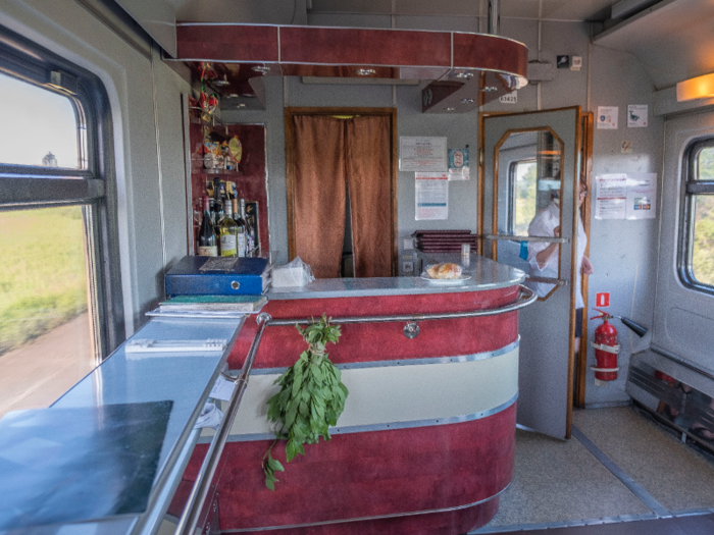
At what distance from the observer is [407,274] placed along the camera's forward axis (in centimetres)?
437

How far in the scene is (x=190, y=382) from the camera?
121cm

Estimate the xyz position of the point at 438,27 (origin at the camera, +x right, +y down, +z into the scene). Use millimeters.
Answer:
(651, -1933, 4238)

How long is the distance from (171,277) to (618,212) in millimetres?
3833

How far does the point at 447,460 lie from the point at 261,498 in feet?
3.12

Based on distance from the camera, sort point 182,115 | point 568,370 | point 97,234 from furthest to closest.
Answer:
point 568,370, point 182,115, point 97,234

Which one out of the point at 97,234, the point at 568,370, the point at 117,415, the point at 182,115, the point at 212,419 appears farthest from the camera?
the point at 568,370

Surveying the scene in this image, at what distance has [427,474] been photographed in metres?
2.71

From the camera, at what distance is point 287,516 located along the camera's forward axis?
2.58 meters

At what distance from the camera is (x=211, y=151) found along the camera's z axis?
3.05 meters

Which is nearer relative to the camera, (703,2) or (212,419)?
(212,419)

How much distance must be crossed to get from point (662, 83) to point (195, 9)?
3.69m

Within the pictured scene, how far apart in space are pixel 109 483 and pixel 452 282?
2079mm

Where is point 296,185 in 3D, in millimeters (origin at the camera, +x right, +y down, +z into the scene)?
(-495, -666, 4309)

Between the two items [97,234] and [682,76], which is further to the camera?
[682,76]

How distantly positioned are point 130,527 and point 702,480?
3866mm

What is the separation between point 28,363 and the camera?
151 centimetres

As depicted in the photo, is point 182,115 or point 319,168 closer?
point 182,115

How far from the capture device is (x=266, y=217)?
168 inches

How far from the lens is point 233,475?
2512 mm

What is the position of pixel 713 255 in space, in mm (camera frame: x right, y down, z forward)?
(2695, -93, 3990)

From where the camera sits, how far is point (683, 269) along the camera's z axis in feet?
14.0

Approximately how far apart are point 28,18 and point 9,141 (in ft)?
1.04
